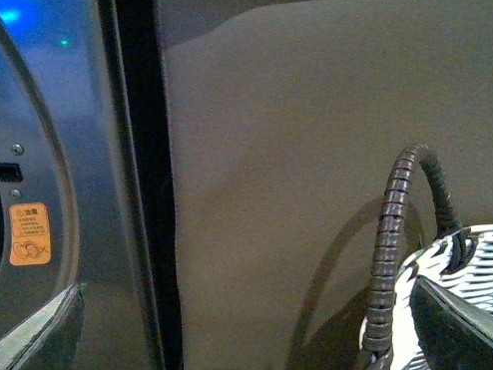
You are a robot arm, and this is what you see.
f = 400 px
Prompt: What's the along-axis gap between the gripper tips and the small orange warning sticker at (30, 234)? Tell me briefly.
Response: 19.0 centimetres along the approach axis.

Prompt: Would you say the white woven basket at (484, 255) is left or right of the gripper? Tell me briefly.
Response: That's right.

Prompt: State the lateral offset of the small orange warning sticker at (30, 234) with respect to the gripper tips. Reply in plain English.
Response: 15.2 centimetres to the left to line up with the small orange warning sticker at (30, 234).

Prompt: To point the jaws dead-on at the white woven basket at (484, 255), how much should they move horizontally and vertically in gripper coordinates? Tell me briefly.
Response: Shift 19.8 centimetres to the right and 11.1 centimetres down.

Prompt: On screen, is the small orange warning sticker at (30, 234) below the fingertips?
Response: No.

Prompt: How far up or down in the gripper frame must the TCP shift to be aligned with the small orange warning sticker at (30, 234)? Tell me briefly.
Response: The gripper should go 11.7 centimetres down.

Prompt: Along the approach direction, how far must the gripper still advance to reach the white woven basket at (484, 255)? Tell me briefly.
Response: Around 15.6 centimetres to go.

